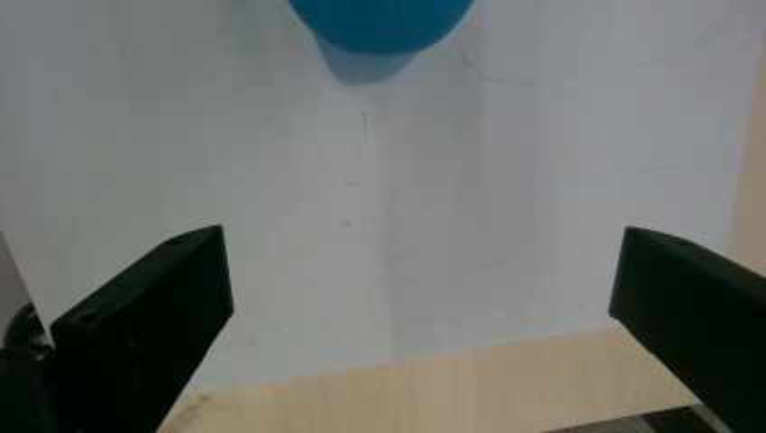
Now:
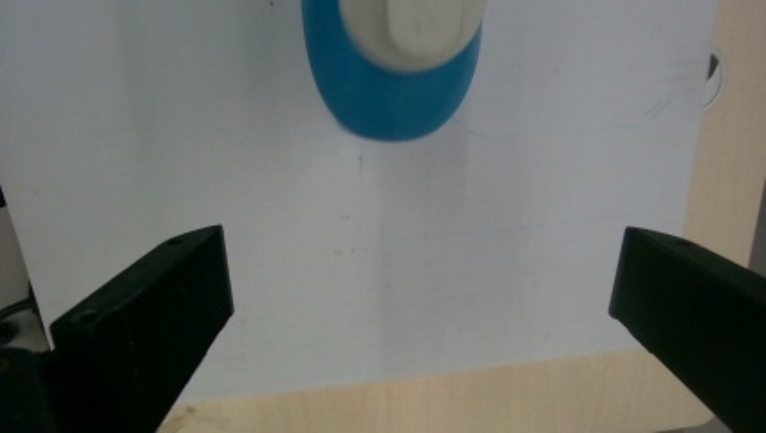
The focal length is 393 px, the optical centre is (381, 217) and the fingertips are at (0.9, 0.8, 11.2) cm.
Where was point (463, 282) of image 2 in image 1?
[485, 250]
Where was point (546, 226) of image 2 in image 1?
[578, 183]
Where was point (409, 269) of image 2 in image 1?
[424, 239]
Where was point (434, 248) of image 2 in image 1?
[451, 213]
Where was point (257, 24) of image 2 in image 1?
out of view
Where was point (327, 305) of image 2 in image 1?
[338, 283]
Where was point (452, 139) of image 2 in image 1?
[466, 87]
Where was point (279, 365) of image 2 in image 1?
[291, 349]
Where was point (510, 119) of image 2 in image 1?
[532, 59]
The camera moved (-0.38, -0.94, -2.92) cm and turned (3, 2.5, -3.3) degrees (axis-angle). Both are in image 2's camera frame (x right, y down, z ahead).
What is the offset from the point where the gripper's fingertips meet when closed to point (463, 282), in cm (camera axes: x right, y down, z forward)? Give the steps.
In image 1: (485, 250)
Lens distortion: small
Corrected for the turn = (485, 250) rotated by (-3, -2.5, 3.3) degrees = (465, 276)
Parallax in y = 276 - 282 = -6 px, too small to triangulate
Estimated depth ≈ 30.9 cm
Right of the camera = (x - centre x) * depth / focal length = (463 - 381) * 30.9 / 393 = 6.4 cm
Down from the camera = (y - centre y) * depth / focal length = (282 - 217) * 30.9 / 393 = 5.1 cm
From the fingertips = (right, down, depth) - fingertips = (6.4, 5.1, 30.9) - (0.9, 0.8, 11.2) = (5.5, 4.3, 19.7) cm
If I closed now, would that point be between the fingertips? no
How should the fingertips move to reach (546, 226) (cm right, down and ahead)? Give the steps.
In image 1: (578, 183)
Lens distortion: small
Corrected for the turn = (578, 183) rotated by (-3, -2.5, 3.3) degrees = (558, 215)
Parallax in x = 558 - 546 = 12 px
Pixels from centre = 558 - 381 = 177 px
Depth = (focal length * move right - pixels from centre * move ahead) / parallax = (393 * (-0.38) - 177 * (-2.92)) / 12 = (-149.34 - (-516.84)) / 12 = 367.5 / 12 = 30.6 cm
Right of the camera = (x - centre x) * depth / focal length = (546 - 381) * 30.6 / 393 = 12.8 cm
Down from the camera = (y - centre y) * depth / focal length = (226 - 217) * 30.6 / 393 = 0.7 cm
From the fingertips = (right, down, depth) - fingertips = (12.8, 0.7, 30.6) - (0.9, 0.8, 11.2) = (11.9, -0.1, 19.4) cm
If I closed now, would that point be between the fingertips? no
